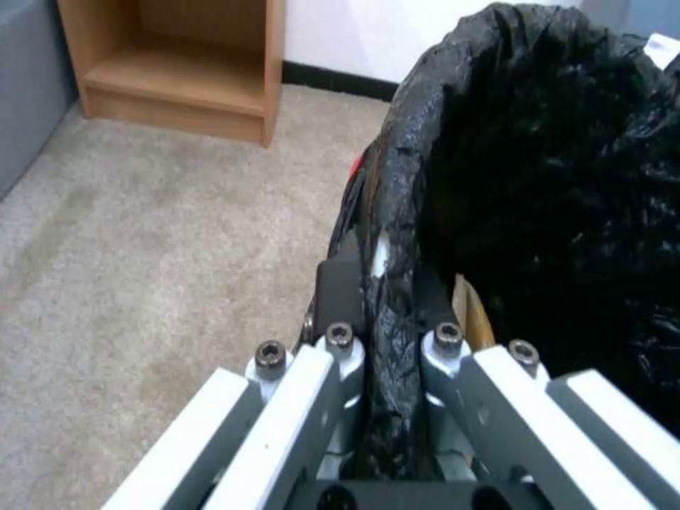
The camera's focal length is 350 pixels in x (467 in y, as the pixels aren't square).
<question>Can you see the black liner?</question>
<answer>yes</answer>
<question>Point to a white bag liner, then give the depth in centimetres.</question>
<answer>no white bag liner in this image</answer>
